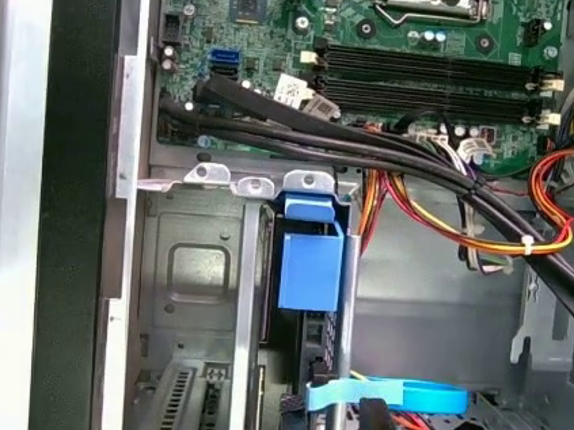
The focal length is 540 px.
Q: how far apart pixel (x=505, y=250) and pixel (x=390, y=158)
Answer in cm.
A: It's about 7.0 cm.
Q: Depth to pixel (x=390, y=158), please. Answer in cm.
A: About 26.1 cm from the camera.
Q: camera to pixel (x=318, y=240) distance pls
Answer in cm.
A: Close to 18.4 cm.
Q: Estimate how far pixel (x=82, y=377) lies from pixel (x=4, y=105) in the physical scene. Answer in cm.
A: Approximately 22.6 cm.
Q: Estimate the camera's range to pixel (x=322, y=417). Answer in cm.
A: It's roughly 19.8 cm from the lens.
Q: I'm trying to tell which is farther from the camera, pixel (x=0, y=99) or pixel (x=505, y=250).
A: Pixel (x=0, y=99), it's more distant.
Q: Tell me the distance from the camera to pixel (x=4, y=105). Answer in cm.
A: Looks like 32.7 cm.
